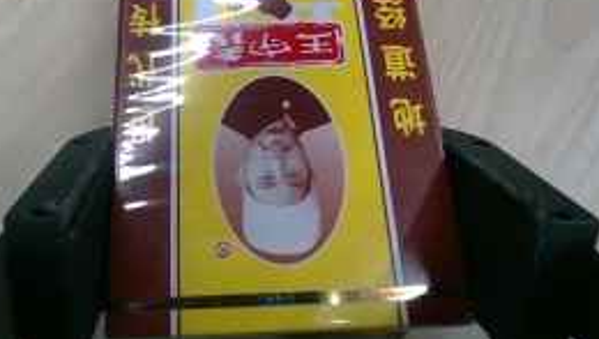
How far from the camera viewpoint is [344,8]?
0.300 feet

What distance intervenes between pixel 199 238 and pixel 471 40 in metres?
0.09

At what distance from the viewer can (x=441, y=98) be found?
12.2 centimetres

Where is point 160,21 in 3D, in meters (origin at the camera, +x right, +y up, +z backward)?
(-0.025, 0.027, -0.087)

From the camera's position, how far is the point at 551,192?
0.244 feet

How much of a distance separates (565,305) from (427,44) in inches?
2.82

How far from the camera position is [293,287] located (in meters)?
0.08

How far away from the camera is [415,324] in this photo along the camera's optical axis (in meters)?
0.08

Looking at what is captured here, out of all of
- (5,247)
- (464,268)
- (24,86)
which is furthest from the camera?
(24,86)

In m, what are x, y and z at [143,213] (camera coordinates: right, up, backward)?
(-0.025, -0.007, -0.077)

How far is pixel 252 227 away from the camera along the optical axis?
79 millimetres

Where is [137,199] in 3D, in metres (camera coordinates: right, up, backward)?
(-0.026, -0.005, -0.078)

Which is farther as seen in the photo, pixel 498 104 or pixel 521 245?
pixel 498 104

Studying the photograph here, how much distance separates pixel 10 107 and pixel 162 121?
50 millimetres

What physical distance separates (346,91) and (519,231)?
3.4cm

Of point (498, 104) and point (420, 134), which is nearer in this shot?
point (420, 134)

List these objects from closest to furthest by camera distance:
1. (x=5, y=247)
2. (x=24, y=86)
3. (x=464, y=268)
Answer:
(x=5, y=247) → (x=464, y=268) → (x=24, y=86)

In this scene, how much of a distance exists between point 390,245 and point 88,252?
4.5 cm

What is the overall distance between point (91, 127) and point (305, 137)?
0.175 feet

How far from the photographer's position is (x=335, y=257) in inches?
3.13

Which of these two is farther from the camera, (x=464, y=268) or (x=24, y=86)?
(x=24, y=86)

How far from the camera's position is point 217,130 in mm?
83

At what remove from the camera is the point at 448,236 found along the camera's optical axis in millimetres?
83
